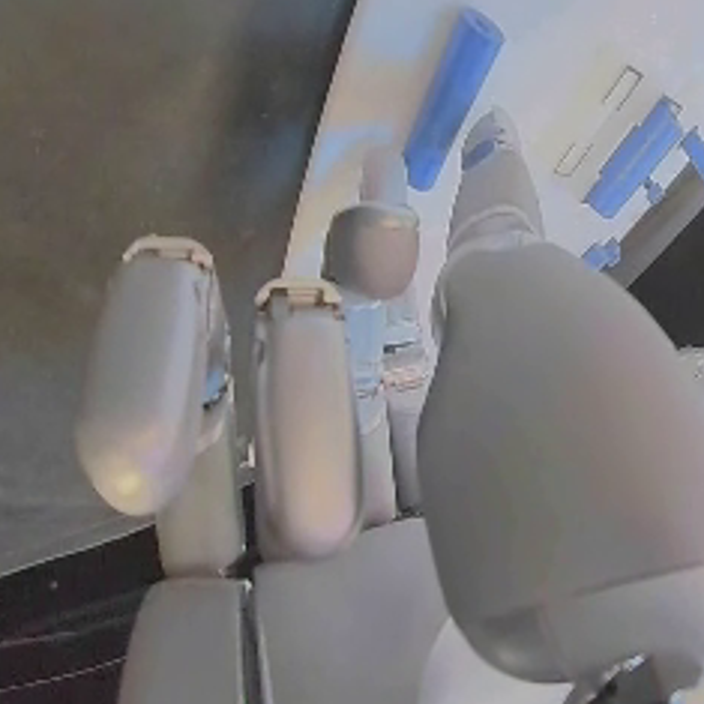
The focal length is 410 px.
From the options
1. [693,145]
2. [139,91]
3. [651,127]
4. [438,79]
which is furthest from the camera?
[693,145]

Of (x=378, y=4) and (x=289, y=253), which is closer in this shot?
(x=378, y=4)

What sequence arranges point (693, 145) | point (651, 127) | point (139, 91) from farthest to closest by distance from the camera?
1. point (693, 145)
2. point (651, 127)
3. point (139, 91)

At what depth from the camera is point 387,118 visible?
120 mm

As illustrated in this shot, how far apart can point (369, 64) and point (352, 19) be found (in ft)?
0.040

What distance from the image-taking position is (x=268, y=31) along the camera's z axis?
8.9cm

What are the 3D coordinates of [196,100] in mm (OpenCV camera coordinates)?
(-43, -50, 96)

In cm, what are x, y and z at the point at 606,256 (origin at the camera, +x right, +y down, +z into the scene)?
(22.9, -6.6, 31.1)

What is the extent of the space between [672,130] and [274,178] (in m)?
0.192

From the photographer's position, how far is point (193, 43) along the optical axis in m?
0.084

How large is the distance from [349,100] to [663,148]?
0.168m

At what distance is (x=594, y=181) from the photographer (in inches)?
7.05

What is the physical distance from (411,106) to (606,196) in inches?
5.15

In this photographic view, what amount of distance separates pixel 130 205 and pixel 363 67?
7.6 cm

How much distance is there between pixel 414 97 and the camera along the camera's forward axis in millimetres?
117

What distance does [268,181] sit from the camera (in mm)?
129

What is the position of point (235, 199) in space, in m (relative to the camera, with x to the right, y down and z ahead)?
(-0.040, -0.038, 0.129)

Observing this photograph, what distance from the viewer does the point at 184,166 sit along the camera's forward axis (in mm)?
110

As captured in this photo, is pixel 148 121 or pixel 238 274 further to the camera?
pixel 238 274

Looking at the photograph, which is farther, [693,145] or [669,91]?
[693,145]

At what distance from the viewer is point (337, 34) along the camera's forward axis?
96 millimetres

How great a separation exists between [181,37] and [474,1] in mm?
81

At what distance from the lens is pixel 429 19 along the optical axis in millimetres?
95
